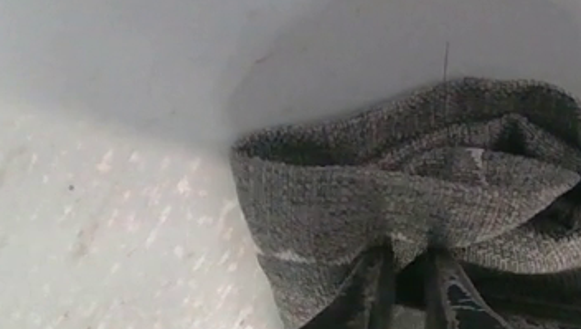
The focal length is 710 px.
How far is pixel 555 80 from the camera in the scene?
15.2cm

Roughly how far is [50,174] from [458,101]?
0.078m

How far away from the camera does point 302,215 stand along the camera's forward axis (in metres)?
0.146

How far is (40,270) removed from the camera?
0.142 meters

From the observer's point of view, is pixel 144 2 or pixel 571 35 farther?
pixel 571 35

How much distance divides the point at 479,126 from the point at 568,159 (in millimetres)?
22

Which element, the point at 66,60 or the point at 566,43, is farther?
the point at 566,43

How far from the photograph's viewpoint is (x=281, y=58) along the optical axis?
12.8 cm

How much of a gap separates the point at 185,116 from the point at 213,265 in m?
0.038

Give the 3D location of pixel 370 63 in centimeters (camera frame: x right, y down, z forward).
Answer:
(1.6, -1.9, 13.4)

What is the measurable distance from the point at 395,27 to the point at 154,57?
4.3cm

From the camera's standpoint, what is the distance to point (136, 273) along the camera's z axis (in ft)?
0.489

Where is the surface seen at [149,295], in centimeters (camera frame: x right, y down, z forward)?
(-2.8, 2.7, 15.4)

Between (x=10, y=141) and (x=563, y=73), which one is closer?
(x=10, y=141)

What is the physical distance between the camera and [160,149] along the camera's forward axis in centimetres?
13.3

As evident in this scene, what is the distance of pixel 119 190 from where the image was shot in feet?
0.446

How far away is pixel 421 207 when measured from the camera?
5.67 inches

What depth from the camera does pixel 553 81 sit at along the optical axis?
0.152 meters

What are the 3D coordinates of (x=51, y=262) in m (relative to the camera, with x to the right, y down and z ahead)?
(-0.043, 0.018, 0.141)

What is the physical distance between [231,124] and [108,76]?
24 millimetres
